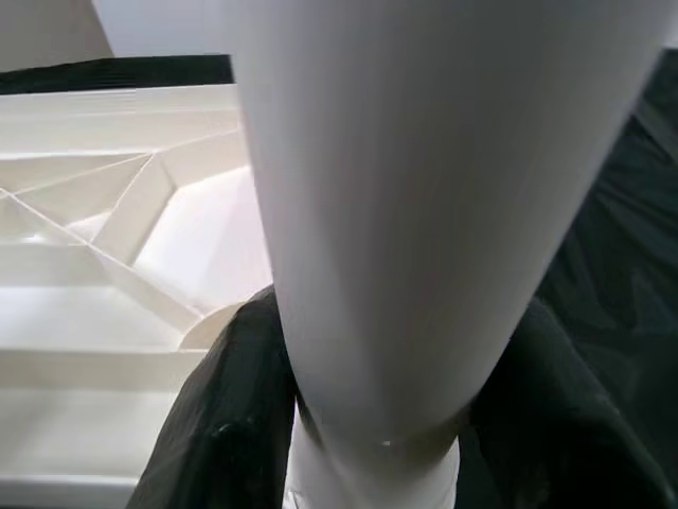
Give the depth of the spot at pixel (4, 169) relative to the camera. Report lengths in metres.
0.323 meters.
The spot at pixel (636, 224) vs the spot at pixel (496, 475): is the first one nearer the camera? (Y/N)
N.
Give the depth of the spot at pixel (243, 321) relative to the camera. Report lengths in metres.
0.068 meters.
